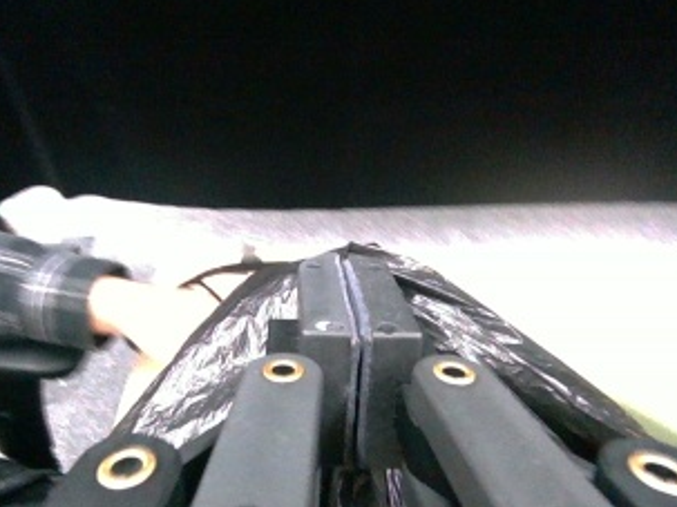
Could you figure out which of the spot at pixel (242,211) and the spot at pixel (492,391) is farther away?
the spot at pixel (242,211)
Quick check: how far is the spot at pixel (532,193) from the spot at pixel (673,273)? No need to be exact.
about 87 cm
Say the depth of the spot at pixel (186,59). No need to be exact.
about 102 cm
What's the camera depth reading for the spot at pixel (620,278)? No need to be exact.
about 51 cm
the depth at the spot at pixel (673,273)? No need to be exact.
about 52 cm
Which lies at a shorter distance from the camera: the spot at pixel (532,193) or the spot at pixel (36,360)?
the spot at pixel (36,360)
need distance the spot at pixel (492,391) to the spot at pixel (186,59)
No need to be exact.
about 111 cm
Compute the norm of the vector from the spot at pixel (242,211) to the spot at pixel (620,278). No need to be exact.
about 100 cm
